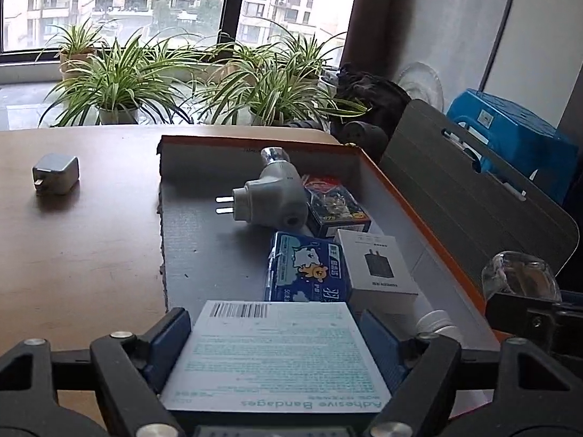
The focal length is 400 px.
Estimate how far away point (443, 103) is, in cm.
139.5
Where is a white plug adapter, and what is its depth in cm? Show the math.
Pixel: (273, 202)
Endpoints: (244, 183), (307, 192)
Size in pixels = sqrt((307 - 244)**2 + (192 - 183)**2) = 64 px
Actual size ~ 5.4 cm
Distance = focal length * actual size / size in pixels = 400 * 5.4 / 64 = 33.8 cm
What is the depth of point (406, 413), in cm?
6.4
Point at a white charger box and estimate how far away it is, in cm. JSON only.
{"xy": [377, 264], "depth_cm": 31.1}
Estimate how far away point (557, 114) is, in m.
0.90
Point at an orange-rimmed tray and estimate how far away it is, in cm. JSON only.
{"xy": [390, 192], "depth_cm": 38.6}
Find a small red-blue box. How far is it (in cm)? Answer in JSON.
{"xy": [334, 205], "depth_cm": 38.3}
